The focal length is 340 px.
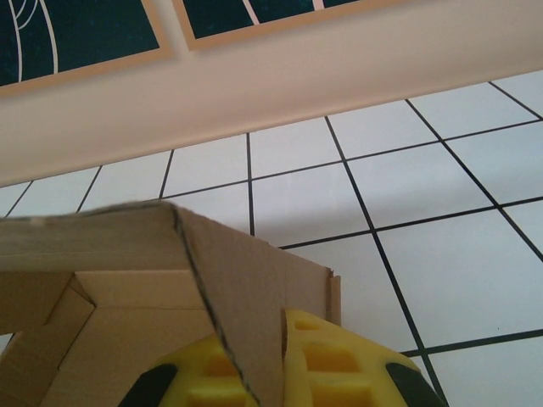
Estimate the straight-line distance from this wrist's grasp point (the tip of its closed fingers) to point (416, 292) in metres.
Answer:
0.17

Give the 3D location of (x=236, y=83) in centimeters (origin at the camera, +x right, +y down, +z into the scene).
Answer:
(-4.4, -15.4, 41.7)

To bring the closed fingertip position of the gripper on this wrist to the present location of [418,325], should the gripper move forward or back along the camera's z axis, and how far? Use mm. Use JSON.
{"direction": "forward", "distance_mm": 116}

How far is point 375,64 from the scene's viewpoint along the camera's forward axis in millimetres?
411

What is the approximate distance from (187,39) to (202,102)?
0.246ft

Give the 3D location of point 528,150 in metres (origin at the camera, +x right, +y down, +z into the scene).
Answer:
(0.235, -0.052, 0.303)

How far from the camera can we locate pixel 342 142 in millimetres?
371

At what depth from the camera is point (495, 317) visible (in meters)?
0.20

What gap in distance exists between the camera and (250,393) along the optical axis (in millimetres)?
55

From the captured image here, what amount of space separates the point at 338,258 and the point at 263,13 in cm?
28.4

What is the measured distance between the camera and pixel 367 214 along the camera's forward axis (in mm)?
285

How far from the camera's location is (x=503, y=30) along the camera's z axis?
393 millimetres

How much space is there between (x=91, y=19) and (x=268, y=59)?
20.0 cm

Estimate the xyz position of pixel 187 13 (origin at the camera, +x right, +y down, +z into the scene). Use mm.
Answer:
(-92, -212, 365)

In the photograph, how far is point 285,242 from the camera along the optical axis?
0.28 m

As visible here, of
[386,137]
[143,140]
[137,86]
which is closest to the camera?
[386,137]

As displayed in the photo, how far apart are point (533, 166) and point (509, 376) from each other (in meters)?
0.19

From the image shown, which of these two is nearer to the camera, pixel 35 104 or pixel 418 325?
pixel 418 325

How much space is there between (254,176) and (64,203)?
0.763 feet

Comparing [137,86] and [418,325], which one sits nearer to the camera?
[418,325]

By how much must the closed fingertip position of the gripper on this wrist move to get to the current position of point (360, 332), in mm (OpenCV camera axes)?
(55, 46, 121)

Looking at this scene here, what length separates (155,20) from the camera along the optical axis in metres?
0.37

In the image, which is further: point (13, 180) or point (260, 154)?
point (13, 180)

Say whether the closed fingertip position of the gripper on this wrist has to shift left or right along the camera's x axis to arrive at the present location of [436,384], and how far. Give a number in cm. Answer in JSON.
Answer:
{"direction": "right", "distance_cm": 8.9}

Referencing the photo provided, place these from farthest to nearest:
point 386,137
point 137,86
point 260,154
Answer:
1. point 137,86
2. point 260,154
3. point 386,137

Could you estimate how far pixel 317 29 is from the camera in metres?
0.38

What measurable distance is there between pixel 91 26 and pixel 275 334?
16.62 inches
